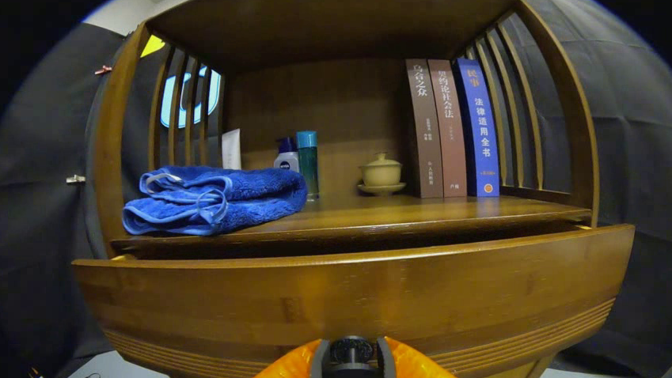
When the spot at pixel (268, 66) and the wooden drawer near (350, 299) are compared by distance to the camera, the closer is the wooden drawer near (350, 299).
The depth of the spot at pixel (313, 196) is 47.9 cm.
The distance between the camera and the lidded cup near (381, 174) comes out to 45.0 cm.
